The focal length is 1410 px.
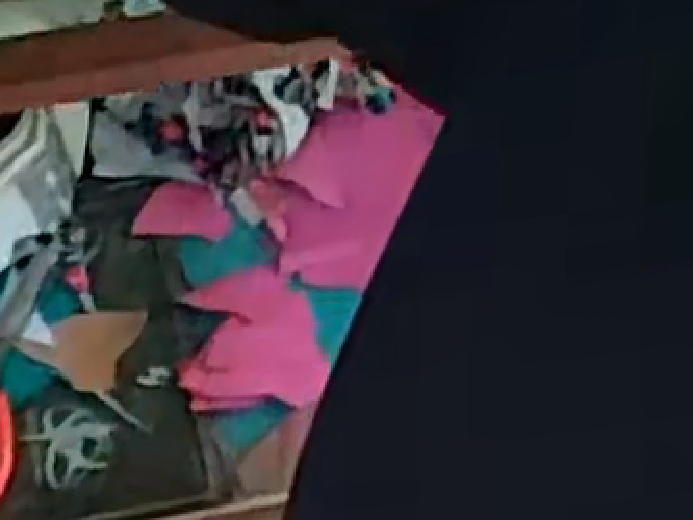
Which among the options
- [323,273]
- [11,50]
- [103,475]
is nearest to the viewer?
[11,50]

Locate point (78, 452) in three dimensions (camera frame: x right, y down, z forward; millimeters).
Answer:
(-163, 117, 848)

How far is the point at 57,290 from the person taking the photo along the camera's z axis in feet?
2.938

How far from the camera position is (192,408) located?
872 millimetres

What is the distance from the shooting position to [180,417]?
86.8 centimetres

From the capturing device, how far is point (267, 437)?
86.2 centimetres

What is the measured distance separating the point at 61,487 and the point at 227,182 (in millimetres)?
261

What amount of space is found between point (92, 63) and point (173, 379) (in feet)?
0.810

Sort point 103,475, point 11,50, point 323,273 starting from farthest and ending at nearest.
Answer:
point 323,273, point 103,475, point 11,50

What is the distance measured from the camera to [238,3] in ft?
1.130

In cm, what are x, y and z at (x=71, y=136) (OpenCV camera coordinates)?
(-19.3, -8.7, 97.8)

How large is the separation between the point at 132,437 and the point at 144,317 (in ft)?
0.280

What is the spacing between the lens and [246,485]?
855 mm

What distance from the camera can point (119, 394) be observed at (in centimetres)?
87.2

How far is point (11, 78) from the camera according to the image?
69.3 cm

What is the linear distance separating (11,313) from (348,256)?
229 mm

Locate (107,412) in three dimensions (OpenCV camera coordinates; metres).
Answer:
(-0.148, 0.095, 0.865)

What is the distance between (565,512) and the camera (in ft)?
1.583

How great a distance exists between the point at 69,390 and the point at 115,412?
0.106 ft

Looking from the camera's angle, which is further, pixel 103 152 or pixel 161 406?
pixel 103 152

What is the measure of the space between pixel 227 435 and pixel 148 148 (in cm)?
24.4

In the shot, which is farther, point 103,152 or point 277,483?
point 103,152
